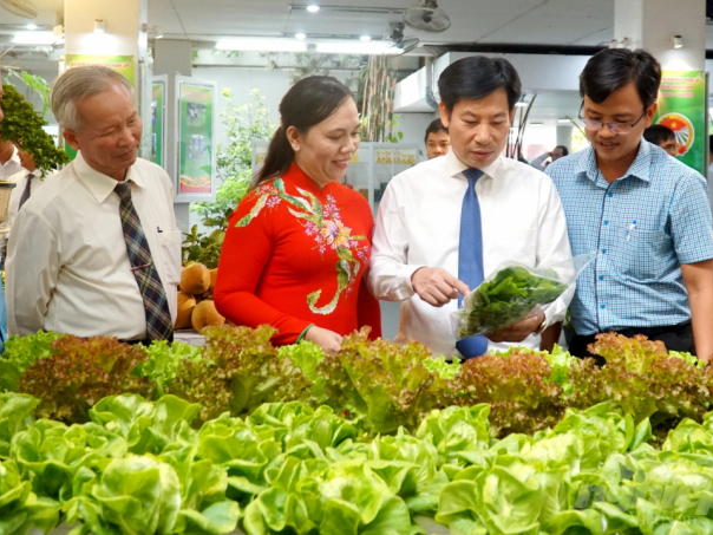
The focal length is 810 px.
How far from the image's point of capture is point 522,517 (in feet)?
3.12

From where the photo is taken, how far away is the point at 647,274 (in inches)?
80.9

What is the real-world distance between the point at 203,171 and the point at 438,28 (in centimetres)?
438

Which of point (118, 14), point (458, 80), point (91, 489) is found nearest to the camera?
point (91, 489)

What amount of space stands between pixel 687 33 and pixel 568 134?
452 inches

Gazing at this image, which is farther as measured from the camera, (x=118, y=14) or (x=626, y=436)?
(x=118, y=14)

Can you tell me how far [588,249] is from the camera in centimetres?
212

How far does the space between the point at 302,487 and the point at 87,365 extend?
0.55m

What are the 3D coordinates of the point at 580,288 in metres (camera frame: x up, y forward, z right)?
(-0.06, 2.12, 0.58)

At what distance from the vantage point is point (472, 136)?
2.01 m

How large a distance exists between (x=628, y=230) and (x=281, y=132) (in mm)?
935

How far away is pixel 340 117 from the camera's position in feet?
6.71

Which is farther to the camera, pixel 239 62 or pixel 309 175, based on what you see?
pixel 239 62

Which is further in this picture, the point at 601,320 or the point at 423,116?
the point at 423,116

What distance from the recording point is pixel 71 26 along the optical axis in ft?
23.2

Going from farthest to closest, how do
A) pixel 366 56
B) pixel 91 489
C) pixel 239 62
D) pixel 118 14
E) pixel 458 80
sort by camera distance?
pixel 239 62 > pixel 366 56 > pixel 118 14 > pixel 458 80 > pixel 91 489

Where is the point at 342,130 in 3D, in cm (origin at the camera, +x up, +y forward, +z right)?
(35, 206, -3)

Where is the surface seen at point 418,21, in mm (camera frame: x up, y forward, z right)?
(2287, 7534, 577)

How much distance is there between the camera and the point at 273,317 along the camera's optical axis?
77.4 inches

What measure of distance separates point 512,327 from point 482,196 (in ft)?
1.31

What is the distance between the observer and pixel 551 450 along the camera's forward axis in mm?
1110

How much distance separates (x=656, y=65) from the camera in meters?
2.04

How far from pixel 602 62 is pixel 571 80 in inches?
429
